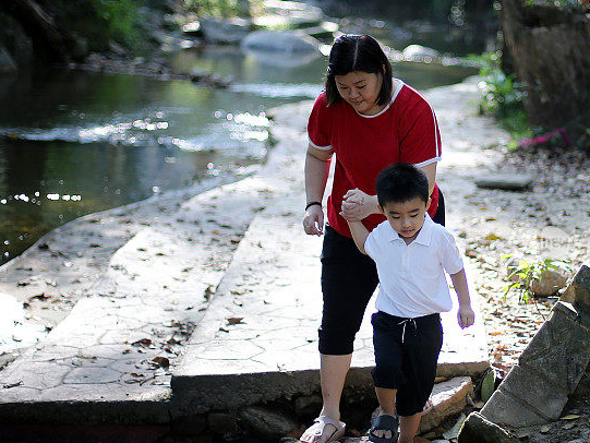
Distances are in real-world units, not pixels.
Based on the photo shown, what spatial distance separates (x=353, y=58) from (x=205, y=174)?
6523 millimetres

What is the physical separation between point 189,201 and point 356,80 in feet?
16.4

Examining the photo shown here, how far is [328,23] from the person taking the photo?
28.6m

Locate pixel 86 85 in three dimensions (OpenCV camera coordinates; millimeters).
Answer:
(-3537, -2308, 14501)

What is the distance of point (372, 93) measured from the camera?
3.14m

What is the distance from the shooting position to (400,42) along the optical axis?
2573 cm

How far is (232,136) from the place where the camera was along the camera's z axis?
1130 centimetres

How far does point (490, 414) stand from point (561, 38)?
254 inches

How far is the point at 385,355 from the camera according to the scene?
3.24 metres

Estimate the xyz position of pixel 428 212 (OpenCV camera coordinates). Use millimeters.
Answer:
(532, -37, 3314)

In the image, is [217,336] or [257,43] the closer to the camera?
[217,336]

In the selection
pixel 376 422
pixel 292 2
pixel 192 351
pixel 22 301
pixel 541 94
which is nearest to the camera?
pixel 376 422

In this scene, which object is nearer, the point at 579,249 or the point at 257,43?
the point at 579,249

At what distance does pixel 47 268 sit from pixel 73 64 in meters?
11.3

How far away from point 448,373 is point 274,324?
105 cm

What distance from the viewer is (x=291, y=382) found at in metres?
3.89

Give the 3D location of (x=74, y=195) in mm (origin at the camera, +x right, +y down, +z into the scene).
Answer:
(-2144, -248, 8288)

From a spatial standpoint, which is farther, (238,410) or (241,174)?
(241,174)

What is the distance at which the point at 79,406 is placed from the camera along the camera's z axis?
392 centimetres

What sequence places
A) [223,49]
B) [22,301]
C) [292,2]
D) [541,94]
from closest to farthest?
1. [22,301]
2. [541,94]
3. [223,49]
4. [292,2]

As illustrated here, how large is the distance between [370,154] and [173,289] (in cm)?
271

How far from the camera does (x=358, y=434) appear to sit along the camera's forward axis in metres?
3.82

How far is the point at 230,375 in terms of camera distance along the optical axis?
3.85 meters
